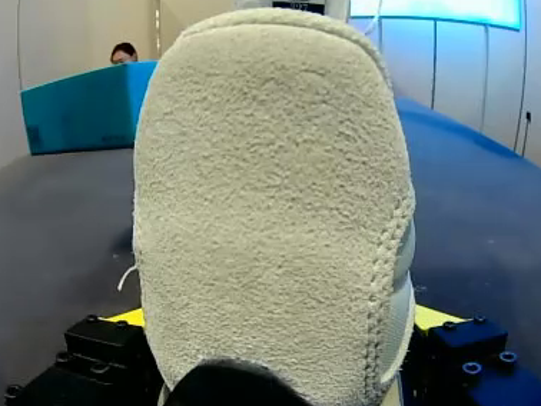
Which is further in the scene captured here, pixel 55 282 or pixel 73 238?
pixel 73 238

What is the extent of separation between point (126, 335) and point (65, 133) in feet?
1.813

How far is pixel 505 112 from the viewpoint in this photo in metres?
1.735

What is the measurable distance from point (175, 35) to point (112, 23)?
24.57 inches

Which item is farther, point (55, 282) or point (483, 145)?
point (483, 145)

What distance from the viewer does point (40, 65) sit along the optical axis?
5.083ft

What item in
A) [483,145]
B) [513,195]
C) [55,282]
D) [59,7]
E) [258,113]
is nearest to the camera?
[258,113]

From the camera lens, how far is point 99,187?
31.0 cm

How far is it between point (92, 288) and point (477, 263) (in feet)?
0.815

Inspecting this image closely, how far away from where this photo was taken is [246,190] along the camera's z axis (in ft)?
0.182

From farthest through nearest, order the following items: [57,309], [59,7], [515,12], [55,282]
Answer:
[59,7], [515,12], [55,282], [57,309]

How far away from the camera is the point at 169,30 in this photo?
7.887 feet

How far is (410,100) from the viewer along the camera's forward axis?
887 millimetres

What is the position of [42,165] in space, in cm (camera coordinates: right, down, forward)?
(-40.7, -6.1, 42.3)

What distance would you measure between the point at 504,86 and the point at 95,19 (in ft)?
10.890

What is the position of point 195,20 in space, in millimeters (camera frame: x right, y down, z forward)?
(-694, -1610, 2288)

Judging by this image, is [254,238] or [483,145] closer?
[254,238]

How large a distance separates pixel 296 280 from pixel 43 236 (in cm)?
26.3

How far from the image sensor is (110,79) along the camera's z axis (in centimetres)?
41.1

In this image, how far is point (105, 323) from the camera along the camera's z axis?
0.076 metres

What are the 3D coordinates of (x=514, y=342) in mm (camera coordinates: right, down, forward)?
(121, 73, 103)

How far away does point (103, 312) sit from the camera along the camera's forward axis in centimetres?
14.4

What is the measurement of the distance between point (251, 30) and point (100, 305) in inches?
6.50
